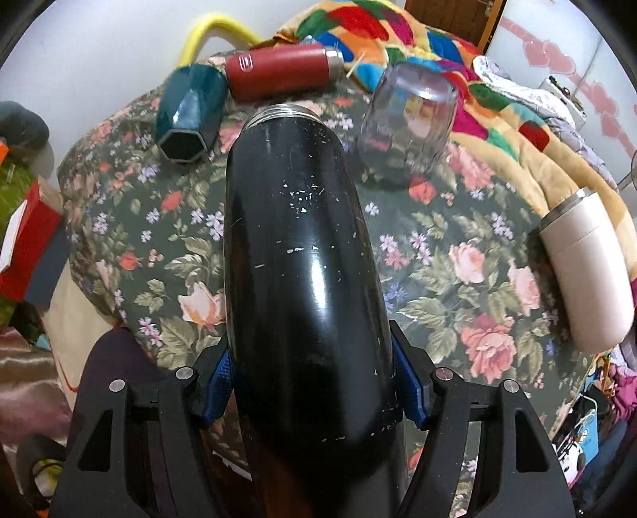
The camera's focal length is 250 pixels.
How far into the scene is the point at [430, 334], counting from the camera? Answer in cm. I'd say 14.5 centimetres.
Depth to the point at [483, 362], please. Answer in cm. Maybe 13.6 centimetres.
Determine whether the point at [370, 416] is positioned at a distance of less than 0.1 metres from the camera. yes
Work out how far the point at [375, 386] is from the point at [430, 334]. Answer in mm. roughly 98 millimetres
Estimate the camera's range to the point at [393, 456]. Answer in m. Close to 0.060 metres.
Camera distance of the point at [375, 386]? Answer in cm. About 6.8 centimetres from the camera.
